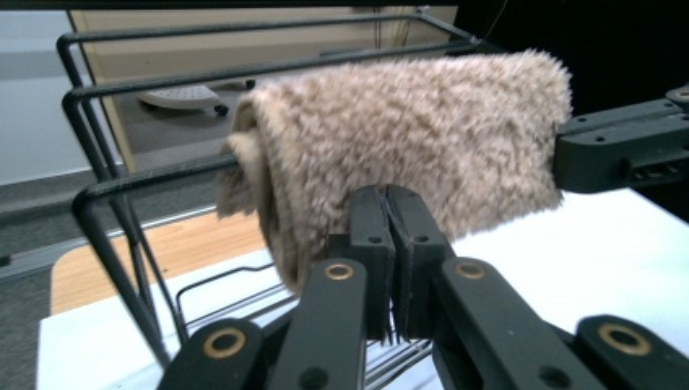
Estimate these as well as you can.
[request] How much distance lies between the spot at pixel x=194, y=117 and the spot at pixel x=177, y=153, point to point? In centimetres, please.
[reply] ~29.0 cm
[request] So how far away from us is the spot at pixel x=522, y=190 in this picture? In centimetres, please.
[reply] ~14.2 cm
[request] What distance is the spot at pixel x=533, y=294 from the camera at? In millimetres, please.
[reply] ~403 mm
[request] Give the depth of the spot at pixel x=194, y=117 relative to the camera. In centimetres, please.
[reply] ~168.8 cm
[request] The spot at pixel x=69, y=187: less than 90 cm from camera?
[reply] no
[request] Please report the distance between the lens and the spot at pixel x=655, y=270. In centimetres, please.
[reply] ~45.7 cm
